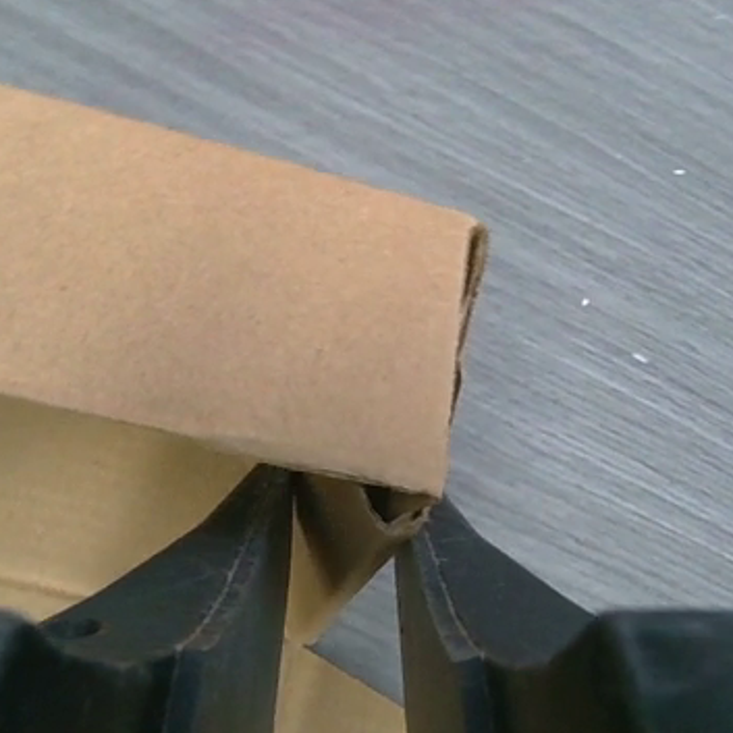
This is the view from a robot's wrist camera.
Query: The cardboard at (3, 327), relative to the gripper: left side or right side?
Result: left
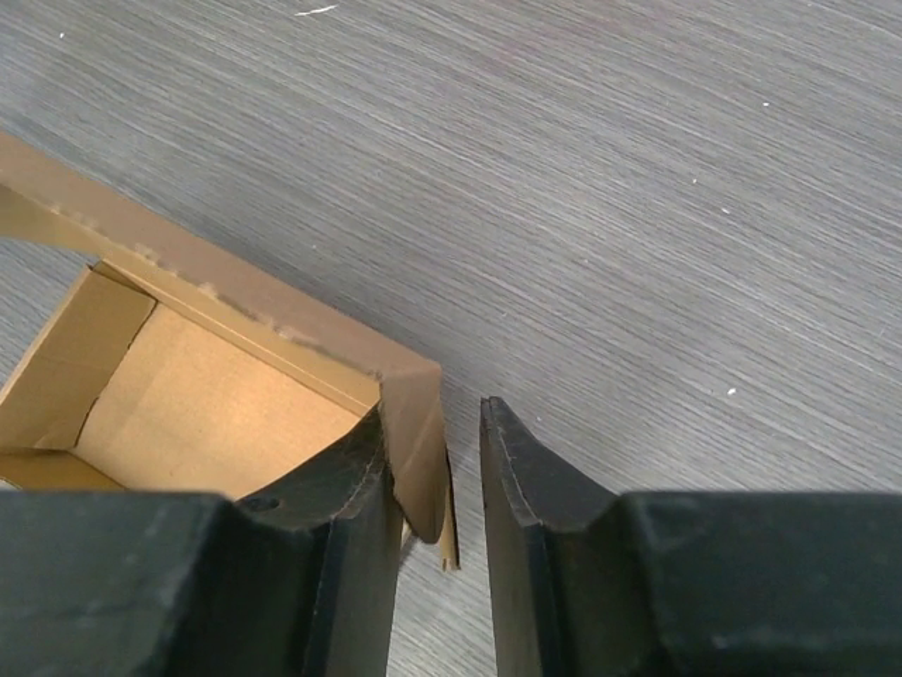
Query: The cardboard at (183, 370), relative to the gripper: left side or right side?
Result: left
